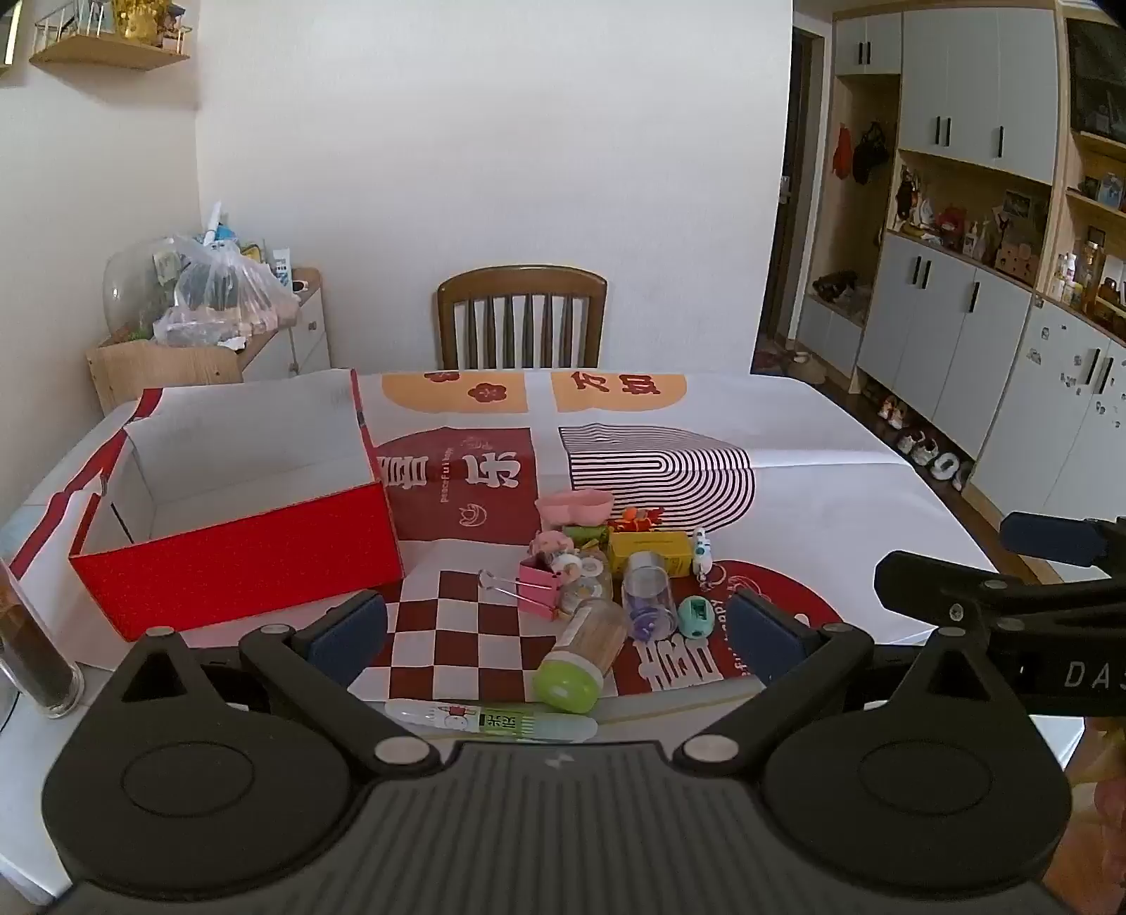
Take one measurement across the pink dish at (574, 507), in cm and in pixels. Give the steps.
Real span ≈ 6.9 cm
Opposite edges: (539, 511), (613, 506)
Apparent span = √((613 - 539)² + (511 - 506)²) = 74 px
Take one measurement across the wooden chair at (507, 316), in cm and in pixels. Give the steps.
Real span ≈ 44.3 cm
Opposite edges: (436, 318), (605, 315)
Apparent span = √((605 - 436)² + (318 - 315)²) = 169 px
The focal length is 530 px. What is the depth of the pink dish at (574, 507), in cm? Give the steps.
Depth = focal length · real span / apparent span = 530 · 6.9 / 74 = 49.4 cm
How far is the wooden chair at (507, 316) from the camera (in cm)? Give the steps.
Depth = focal length · real span / apparent span = 530 · 44.3 / 169 = 138.9 cm
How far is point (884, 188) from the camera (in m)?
2.297
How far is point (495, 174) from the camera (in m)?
1.166
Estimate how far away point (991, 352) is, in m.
1.580
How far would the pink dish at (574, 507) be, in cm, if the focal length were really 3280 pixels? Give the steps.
Depth = focal length · real span / apparent span = 3280 · 6.9 / 74 = 305.8 cm
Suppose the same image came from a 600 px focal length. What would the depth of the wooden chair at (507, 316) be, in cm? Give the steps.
Depth = focal length · real span / apparent span = 600 · 44.3 / 169 = 157.3 cm
